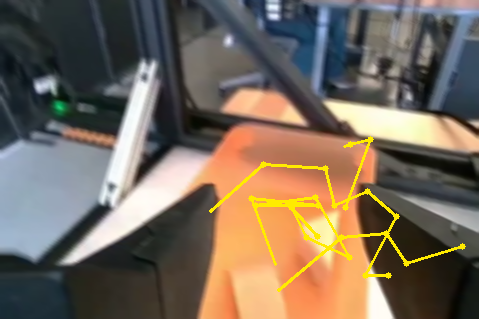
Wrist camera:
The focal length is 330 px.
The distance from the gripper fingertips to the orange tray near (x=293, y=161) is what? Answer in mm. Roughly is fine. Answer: 191
